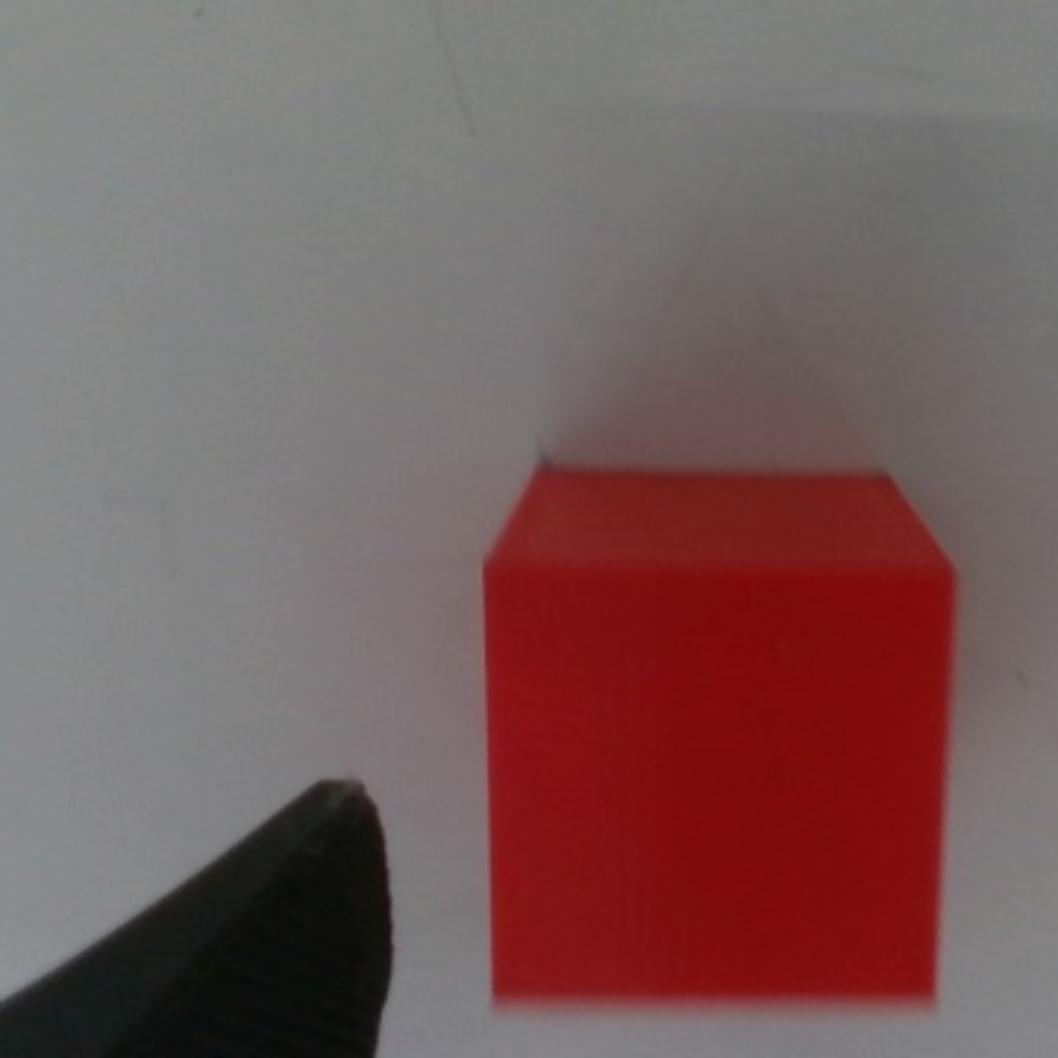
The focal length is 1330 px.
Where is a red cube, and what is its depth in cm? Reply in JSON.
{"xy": [718, 733], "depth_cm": 14.6}
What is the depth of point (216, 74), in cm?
17.3
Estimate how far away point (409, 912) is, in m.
0.202
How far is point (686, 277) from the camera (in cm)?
18.1
